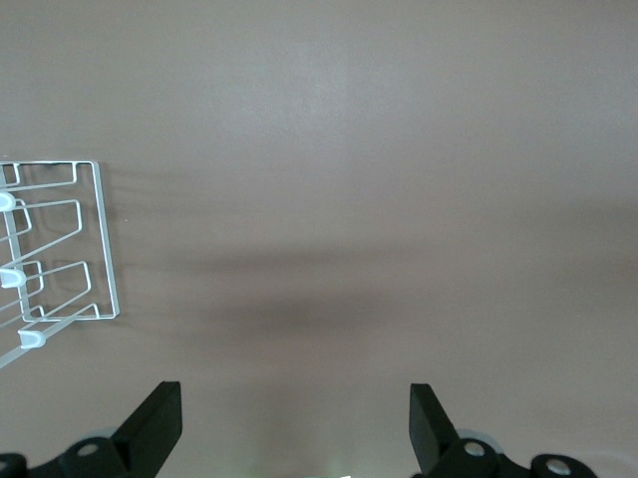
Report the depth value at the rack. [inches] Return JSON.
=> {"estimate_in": 21.4}
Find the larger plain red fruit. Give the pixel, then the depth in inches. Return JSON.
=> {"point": null, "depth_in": null}
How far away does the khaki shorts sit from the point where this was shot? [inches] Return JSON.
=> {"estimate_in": null}
